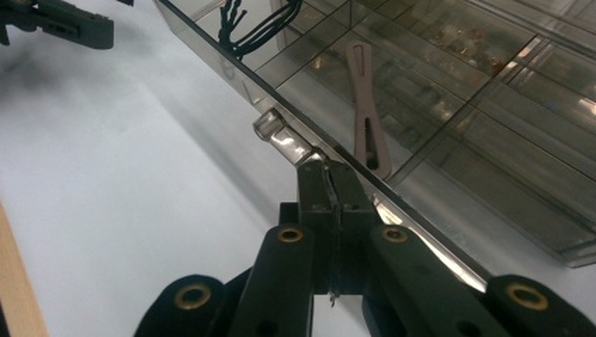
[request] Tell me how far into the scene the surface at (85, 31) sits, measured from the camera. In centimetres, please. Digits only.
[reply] 20
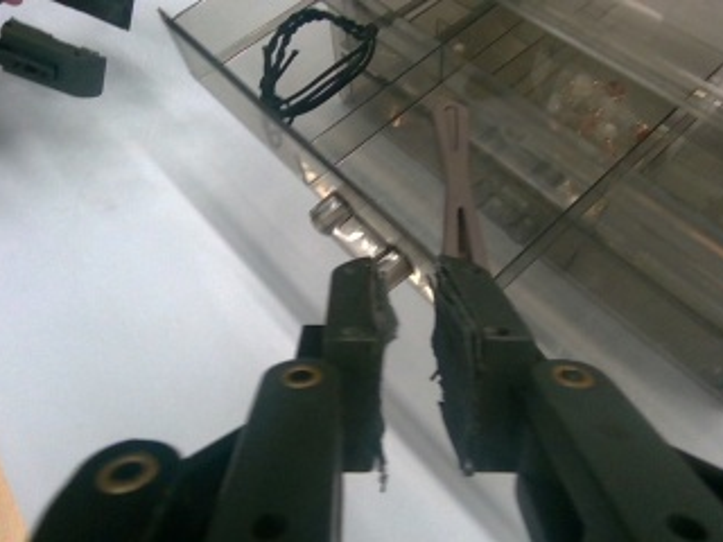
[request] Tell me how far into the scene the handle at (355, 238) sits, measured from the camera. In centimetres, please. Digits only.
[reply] 14
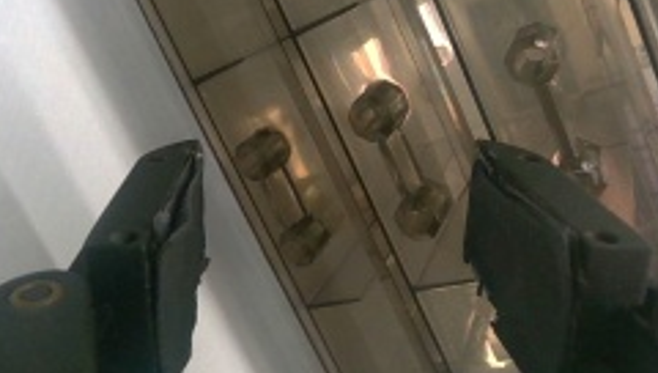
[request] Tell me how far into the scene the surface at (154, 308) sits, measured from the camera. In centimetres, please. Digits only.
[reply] 7
